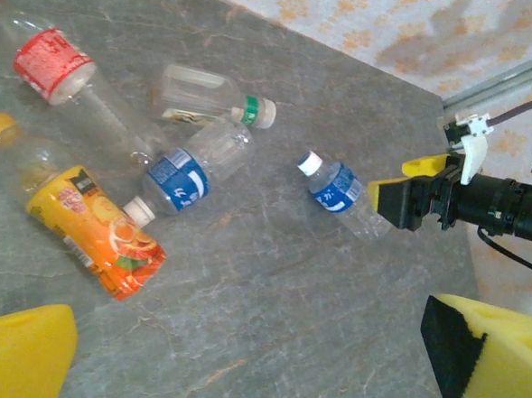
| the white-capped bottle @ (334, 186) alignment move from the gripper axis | right by 11.8 cm and down by 14.5 cm |
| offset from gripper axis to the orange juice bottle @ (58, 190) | left by 16.5 cm and down by 6.9 cm |
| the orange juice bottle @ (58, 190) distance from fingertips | 27.0 cm |
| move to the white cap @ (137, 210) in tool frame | left by 11.4 cm, down by 11.5 cm and forward by 24.8 cm |
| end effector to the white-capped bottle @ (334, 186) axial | 36.8 cm |
